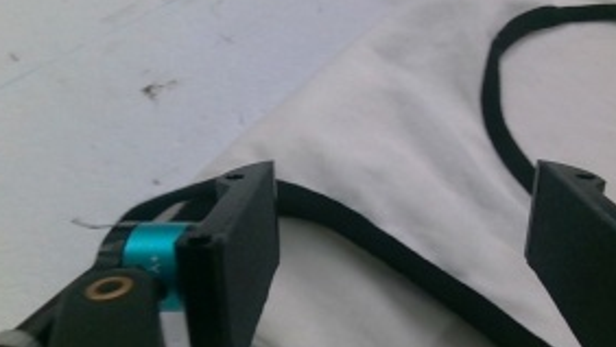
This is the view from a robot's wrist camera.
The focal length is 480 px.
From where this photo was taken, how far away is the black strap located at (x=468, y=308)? 5.4 in
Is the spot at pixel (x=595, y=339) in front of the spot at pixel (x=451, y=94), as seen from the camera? Yes
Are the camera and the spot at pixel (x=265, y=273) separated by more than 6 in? No
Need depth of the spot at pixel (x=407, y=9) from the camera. 8.9 in
